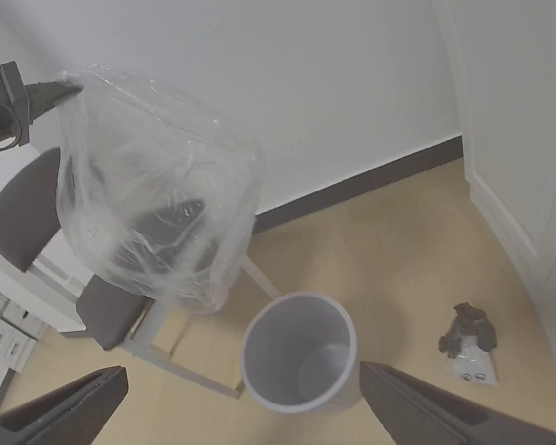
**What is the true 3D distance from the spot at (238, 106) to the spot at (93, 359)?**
1.449 meters

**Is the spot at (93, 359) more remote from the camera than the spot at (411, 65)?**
yes

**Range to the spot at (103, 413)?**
0.056 meters

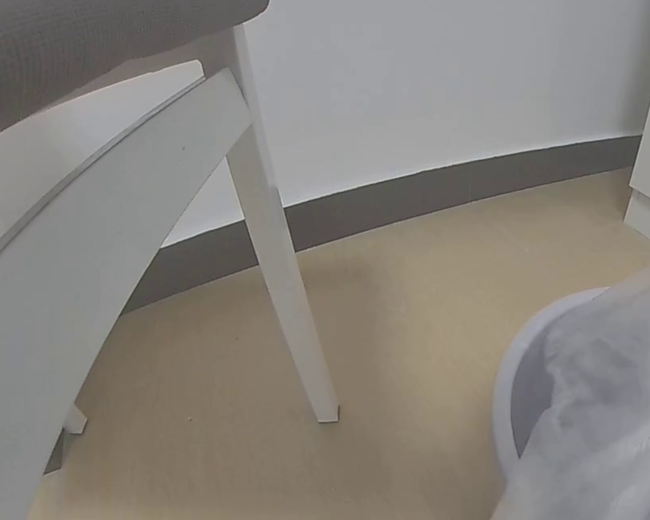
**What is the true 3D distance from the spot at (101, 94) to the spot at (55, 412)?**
0.597 meters

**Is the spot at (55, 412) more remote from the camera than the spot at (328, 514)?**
no

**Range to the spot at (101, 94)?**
0.568 meters

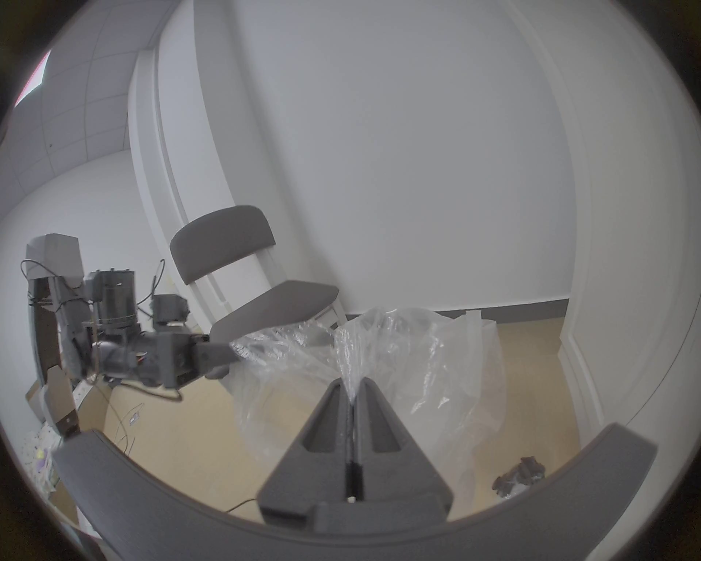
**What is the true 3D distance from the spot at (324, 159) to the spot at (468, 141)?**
0.546 meters

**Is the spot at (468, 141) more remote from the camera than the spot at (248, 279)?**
no

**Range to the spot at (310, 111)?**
0.609 meters

